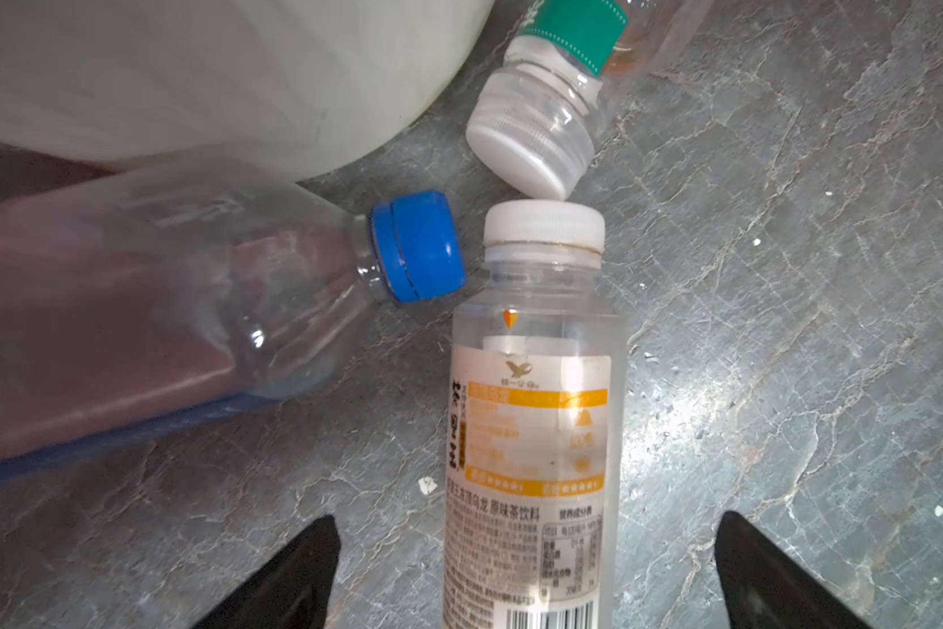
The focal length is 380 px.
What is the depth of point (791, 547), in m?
0.17
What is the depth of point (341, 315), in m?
0.11
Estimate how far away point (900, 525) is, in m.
0.18
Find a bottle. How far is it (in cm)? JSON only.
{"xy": [532, 446], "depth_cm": 10.2}
